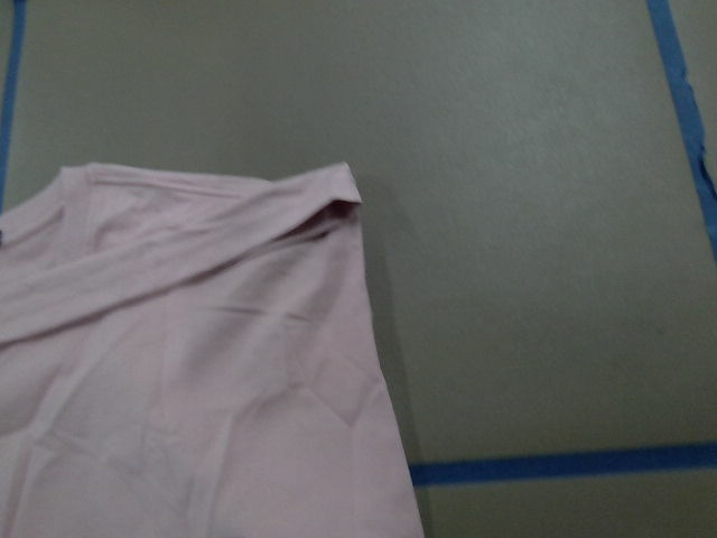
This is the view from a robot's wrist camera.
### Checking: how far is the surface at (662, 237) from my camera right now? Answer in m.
0.235 meters.

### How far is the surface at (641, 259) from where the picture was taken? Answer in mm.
235 millimeters.

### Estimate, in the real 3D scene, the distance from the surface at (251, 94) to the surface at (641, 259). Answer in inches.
8.9 inches.

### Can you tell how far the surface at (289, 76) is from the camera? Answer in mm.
302 millimeters.

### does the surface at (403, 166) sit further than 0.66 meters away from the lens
Nope.

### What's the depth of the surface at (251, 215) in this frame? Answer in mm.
272 millimeters.

